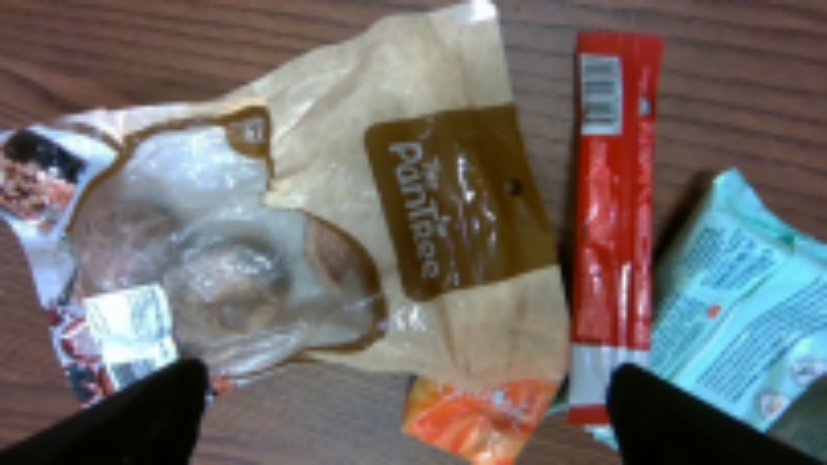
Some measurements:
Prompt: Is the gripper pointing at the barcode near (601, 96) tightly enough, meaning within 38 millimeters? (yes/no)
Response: no

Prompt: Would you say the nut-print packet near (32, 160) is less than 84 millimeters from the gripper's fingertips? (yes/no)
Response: no

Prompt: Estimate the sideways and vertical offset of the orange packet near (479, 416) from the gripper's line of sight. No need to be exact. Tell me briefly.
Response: Slide 29 millimeters to the right and 75 millimeters down.

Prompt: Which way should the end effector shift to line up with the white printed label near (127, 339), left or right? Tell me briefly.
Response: I'm going with left.

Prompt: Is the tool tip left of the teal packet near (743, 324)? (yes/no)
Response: yes

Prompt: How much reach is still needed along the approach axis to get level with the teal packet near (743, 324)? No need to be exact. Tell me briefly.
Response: 59 millimeters.

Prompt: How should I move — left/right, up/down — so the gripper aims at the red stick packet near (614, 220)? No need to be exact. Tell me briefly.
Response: Approximately 78 millimeters to the right and 8 millimeters up.

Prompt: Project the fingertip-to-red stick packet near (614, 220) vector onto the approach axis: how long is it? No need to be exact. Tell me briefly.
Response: The red stick packet near (614, 220) is 77 millimeters ahead.

